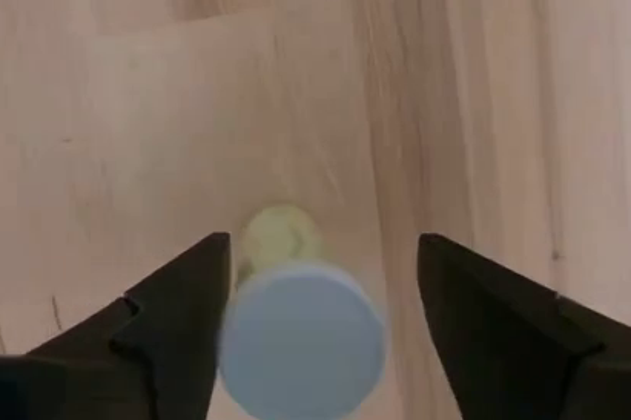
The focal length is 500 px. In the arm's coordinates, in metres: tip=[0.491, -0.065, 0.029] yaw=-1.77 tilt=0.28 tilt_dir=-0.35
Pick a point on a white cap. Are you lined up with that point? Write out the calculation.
White cap: at (303, 350)
Spot straight below the gripper: (334, 249)
Offset right in the picture ≈ -0.010 m
Offset up in the picture ≈ -0.007 m
Picture right, in the arm's axes = (cos(yaw), sin(yaw)) = (cos(-1.77), sin(-1.77)) = (-0.198, -0.980)
Picture up, in the arm's axes = (-sin(yaw), cos(yaw)) = (0.980, -0.198)
Move = offset right * picture right + offset up * picture up = -0.010 * (-0.198, -0.980) + (-0.007) * (0.980, -0.198) = (-0.005, 0.011) m
Goal = tip + move = (0.491, -0.065) + (-0.005, 0.011) = (0.486, -0.054) m
Distance to move = sqrt((-0.005)^2 + 0.011^2) = 0.012 m
Lined up (within 0.02 m)? 0.012 < 0.02, so yes
